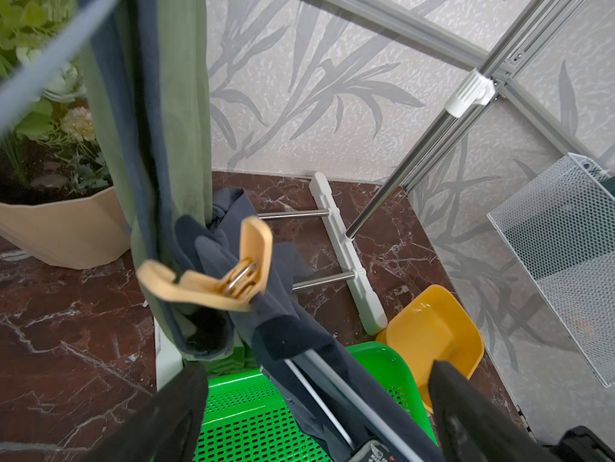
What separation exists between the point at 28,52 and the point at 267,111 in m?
0.377

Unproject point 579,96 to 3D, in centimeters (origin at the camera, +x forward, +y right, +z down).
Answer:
(51.8, 57.2, -26.4)

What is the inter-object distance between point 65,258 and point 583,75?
0.976m

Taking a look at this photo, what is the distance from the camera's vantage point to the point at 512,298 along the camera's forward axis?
2.086 ft

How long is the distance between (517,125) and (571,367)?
1.739 feet

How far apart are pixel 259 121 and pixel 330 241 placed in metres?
0.304

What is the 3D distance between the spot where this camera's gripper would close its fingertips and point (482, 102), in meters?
0.400

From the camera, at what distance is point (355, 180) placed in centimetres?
79.7

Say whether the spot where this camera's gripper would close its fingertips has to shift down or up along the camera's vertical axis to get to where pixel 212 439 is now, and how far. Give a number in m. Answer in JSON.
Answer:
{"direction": "down", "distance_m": 0.218}

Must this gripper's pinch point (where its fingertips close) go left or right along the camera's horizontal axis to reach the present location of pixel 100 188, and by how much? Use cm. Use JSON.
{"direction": "left", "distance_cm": 28.0}

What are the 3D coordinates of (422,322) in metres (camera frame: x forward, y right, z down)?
(0.592, 0.268, 0.198)

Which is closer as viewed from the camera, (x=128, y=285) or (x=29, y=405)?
(x=29, y=405)

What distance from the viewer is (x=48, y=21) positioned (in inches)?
9.37

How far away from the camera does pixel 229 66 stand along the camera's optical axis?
0.477 metres

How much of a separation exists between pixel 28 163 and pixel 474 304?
96.6cm

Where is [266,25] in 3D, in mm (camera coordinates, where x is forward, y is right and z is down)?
(439, -69, -326)

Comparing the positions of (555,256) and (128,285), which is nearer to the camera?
(128,285)

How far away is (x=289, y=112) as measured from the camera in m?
0.582

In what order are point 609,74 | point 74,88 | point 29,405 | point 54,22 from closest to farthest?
point 54,22 → point 74,88 → point 29,405 → point 609,74

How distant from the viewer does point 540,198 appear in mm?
490

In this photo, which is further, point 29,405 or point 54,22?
point 29,405

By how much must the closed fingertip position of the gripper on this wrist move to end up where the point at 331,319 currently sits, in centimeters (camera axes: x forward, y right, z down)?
(42.9, 4.6, 11.8)

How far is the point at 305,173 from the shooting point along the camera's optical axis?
0.731 meters

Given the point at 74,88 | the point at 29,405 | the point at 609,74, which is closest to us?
the point at 74,88

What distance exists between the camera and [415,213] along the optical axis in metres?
0.821

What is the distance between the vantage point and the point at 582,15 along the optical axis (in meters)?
0.509

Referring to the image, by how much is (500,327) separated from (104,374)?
84.2 centimetres
